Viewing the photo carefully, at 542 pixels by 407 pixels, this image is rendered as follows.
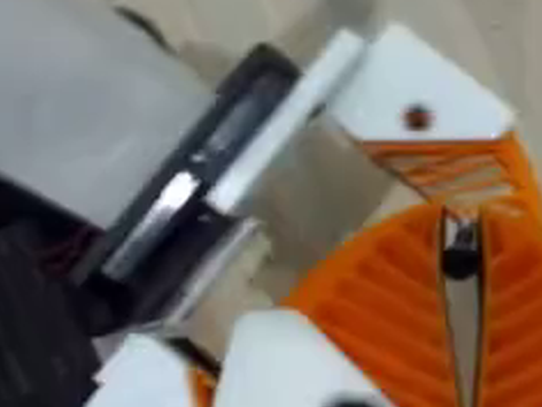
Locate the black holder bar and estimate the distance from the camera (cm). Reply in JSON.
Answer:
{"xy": [196, 171], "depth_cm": 27.1}

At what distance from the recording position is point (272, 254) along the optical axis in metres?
0.467

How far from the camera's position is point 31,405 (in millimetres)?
1462

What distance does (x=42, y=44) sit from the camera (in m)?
0.235

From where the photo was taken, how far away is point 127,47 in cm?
25.4

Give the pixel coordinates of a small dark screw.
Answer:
[458, 256]

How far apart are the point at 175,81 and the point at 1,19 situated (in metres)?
0.057

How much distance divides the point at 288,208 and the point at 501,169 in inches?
7.96

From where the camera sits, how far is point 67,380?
1444mm

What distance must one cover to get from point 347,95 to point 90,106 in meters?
0.080

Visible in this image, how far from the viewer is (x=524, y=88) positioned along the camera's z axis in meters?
0.429

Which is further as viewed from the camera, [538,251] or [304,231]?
[304,231]

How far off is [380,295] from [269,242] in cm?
30.0

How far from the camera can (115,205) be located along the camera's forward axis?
0.882ft

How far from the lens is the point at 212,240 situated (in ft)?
0.960

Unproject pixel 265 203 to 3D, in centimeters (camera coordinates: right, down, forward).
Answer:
(-0.2, 0.0, 46.9)

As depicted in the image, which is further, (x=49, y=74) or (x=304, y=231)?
(x=304, y=231)

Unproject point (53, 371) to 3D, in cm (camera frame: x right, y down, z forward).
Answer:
(-33.8, 27.0, 145.2)

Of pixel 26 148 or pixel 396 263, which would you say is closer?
pixel 396 263
